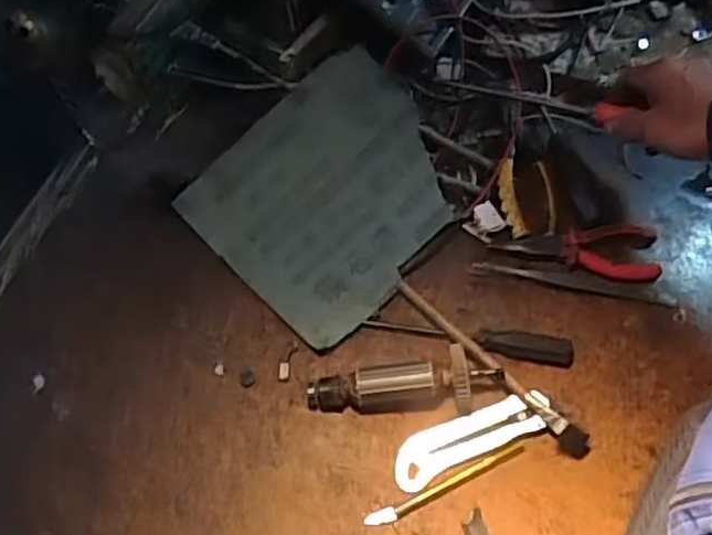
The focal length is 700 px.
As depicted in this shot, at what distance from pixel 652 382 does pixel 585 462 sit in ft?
0.296

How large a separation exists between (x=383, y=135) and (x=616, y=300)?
9.86 inches

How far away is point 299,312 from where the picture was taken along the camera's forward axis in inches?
23.49

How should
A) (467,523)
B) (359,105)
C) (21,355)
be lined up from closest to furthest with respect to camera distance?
(467,523) → (21,355) → (359,105)

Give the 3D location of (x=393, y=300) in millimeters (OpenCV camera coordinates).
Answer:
(32, 28, 601)

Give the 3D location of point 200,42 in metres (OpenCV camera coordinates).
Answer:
(-0.137, -0.197, 0.609)

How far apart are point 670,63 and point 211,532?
50.0 centimetres

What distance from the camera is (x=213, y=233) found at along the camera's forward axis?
2.050 feet

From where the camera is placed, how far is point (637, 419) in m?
0.567

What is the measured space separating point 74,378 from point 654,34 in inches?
24.81

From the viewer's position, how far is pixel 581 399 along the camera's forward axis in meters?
0.573

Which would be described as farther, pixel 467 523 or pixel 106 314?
pixel 106 314

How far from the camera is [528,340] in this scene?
0.579 meters

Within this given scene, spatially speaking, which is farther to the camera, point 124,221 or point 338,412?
point 124,221

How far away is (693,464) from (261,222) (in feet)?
1.366

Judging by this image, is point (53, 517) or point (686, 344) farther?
point (686, 344)

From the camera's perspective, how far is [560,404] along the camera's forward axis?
0.569 m

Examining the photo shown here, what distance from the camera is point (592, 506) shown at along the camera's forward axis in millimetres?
535

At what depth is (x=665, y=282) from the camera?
61.4 cm

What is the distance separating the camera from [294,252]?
2.031 ft

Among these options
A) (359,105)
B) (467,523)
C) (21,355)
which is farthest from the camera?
(359,105)

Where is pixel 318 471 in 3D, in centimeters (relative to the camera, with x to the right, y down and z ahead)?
(-2.9, 15.7, 54.3)

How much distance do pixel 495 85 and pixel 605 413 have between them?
325mm
